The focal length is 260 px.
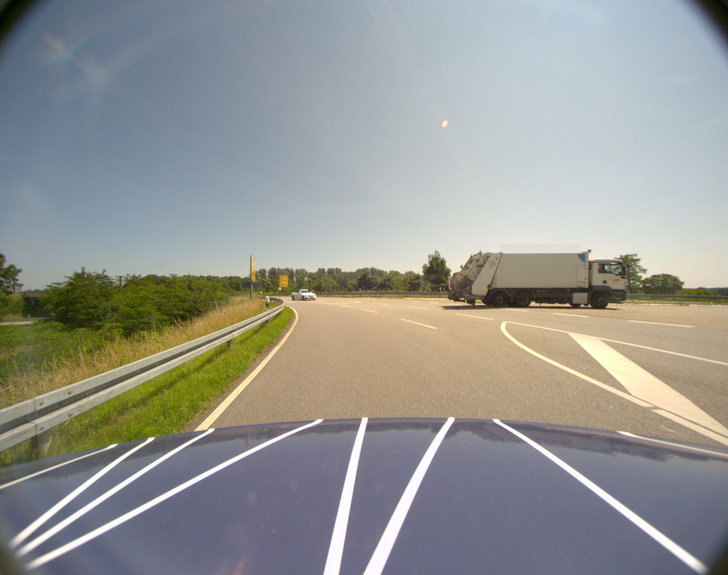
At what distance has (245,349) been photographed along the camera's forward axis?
268 inches

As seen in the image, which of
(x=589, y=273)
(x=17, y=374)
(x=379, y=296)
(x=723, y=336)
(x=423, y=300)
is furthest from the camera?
(x=379, y=296)

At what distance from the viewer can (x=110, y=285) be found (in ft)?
151

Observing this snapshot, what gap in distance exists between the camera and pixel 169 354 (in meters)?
6.81

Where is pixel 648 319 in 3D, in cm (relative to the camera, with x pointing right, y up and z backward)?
(1148, -118, -1036)

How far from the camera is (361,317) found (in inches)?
544

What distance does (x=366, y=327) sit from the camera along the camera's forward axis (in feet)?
35.2

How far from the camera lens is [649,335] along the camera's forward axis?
23.2 ft

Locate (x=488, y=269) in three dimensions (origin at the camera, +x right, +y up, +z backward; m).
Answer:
(7.67, 1.28, -16.00)

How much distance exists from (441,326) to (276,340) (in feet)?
20.2

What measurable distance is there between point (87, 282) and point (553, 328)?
62892 millimetres

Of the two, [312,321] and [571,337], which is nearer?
[571,337]

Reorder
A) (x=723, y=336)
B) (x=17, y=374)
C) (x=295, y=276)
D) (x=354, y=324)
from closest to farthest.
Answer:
(x=17, y=374) < (x=723, y=336) < (x=354, y=324) < (x=295, y=276)

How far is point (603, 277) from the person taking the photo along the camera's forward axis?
15.0 meters

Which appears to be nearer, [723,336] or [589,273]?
[723,336]

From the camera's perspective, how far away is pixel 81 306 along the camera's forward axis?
41.8 m

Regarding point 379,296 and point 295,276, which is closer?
point 379,296

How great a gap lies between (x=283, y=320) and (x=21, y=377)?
7537mm

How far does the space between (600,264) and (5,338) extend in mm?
67550

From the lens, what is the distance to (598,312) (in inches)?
527

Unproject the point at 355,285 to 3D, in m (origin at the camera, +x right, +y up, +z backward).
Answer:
(-2.46, 1.31, -64.12)

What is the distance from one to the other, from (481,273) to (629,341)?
1000cm

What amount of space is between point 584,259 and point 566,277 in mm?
1778
